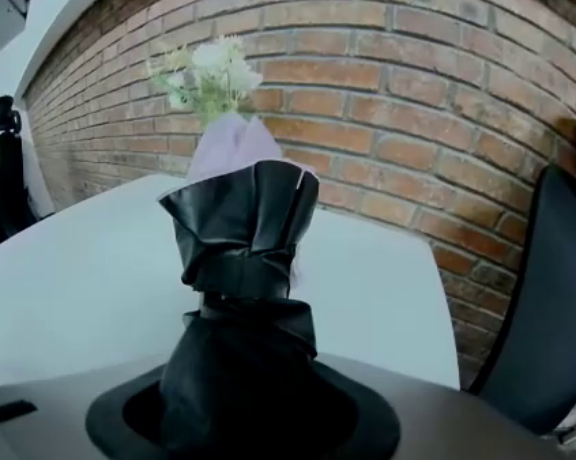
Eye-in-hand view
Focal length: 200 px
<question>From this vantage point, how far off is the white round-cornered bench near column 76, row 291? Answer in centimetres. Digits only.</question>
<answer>17.9</answer>
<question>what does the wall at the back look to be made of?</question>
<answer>It looks like it's made of bricks.</answer>
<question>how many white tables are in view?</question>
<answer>Just one</answer>
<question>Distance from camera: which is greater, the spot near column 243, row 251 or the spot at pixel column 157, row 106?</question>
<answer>spot at pixel column 157, row 106</answer>
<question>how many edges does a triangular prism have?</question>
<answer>Nine edges</answer>
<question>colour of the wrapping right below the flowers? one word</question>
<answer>Purple</answer>
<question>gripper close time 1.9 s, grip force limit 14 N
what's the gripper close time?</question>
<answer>The gripper close time is 1.9 s.</answer>
